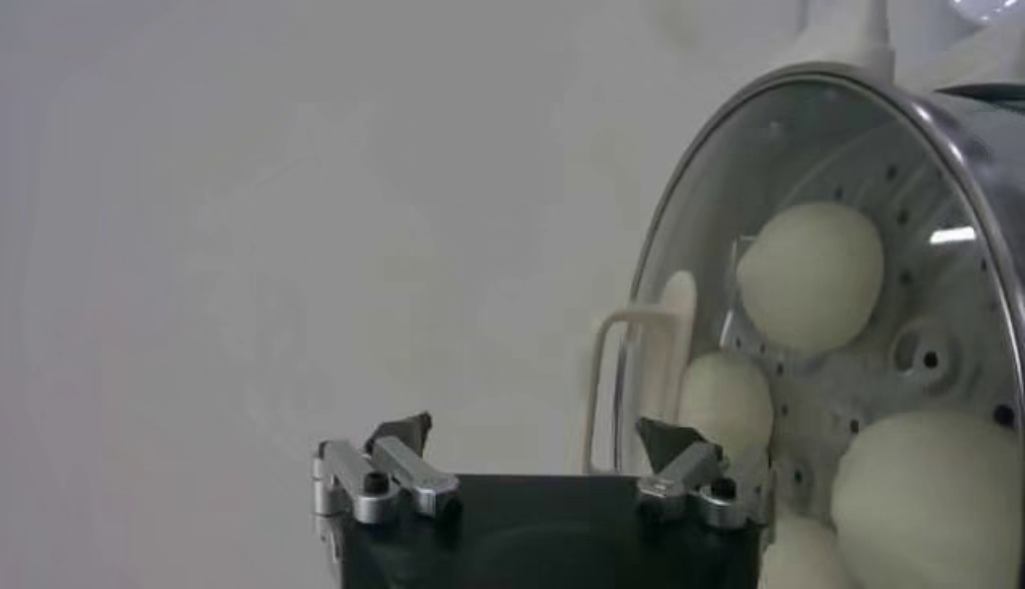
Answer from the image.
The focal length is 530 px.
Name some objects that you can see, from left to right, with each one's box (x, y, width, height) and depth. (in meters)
metal steamer pot: [610, 64, 415, 464], 0.334 m
white steamed bun: [677, 352, 97, 106], 0.307 m

